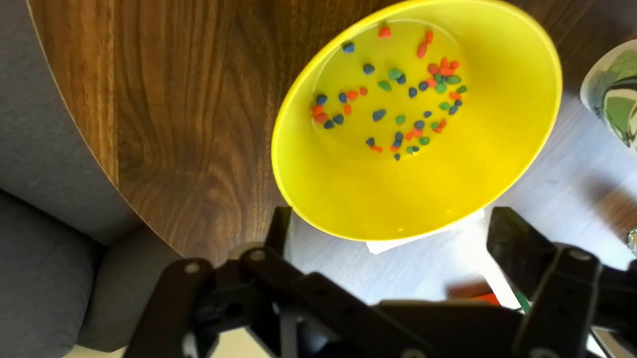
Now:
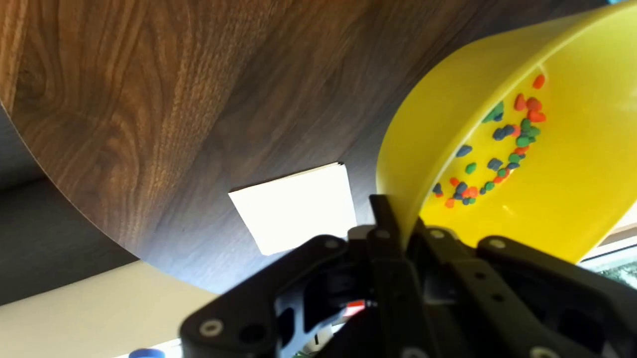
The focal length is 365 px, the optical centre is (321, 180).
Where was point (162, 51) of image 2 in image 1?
[247, 90]
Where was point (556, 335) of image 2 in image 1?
on the gripper
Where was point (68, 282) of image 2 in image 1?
hidden
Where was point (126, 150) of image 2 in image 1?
[226, 198]
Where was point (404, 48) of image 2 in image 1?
hidden
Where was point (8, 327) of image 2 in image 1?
out of view
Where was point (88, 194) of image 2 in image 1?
[198, 246]
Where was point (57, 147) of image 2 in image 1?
[163, 208]
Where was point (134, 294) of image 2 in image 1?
hidden
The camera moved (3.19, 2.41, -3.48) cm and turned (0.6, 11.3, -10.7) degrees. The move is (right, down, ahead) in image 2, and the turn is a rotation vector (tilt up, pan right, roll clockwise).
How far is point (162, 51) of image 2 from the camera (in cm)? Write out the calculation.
Same point in image 1: (247, 90)
Lens distortion: small
Without the rotation = (247, 90) rotated by (-0.6, -11.3, 10.7) degrees = (188, 69)
Parallax in x = 188 - 162 = 26 px
Pixels from centre = 188 - 321 = -133 px
Depth = (focal length * move right - pixels from centre * move ahead) / parallax = (365 * 3.19 - (-133) * (-3.48)) / 26 = (1164.35 - 462.84) / 26 = 701.51 / 26 = 27.0 cm
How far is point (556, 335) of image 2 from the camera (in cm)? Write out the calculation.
Same point in image 1: it moves with the camera, so can't triangulate
Estimated depth ≈ 7.4 cm
